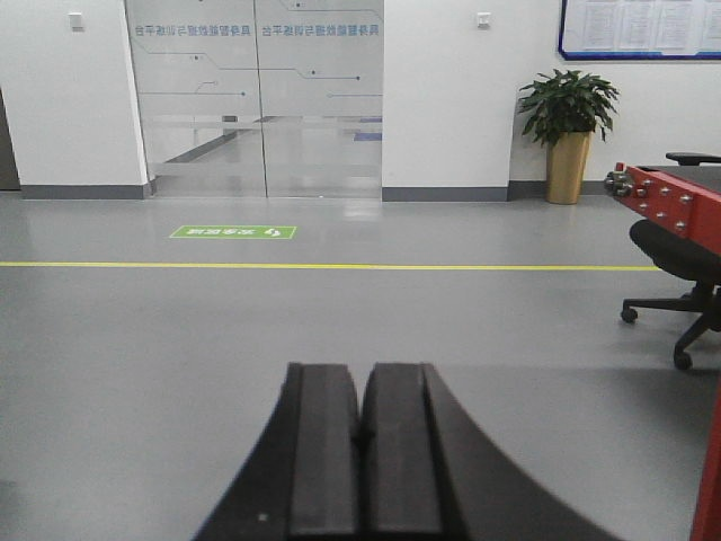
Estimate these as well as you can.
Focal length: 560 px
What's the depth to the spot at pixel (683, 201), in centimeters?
114.6 centimeters.

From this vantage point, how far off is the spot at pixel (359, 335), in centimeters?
217.0 centimeters.

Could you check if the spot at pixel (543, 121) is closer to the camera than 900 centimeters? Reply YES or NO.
YES.

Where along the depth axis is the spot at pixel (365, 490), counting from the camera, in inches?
3.4 inches.

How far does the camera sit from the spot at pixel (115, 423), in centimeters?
165.2 centimeters.

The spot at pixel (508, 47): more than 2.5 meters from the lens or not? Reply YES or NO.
YES.

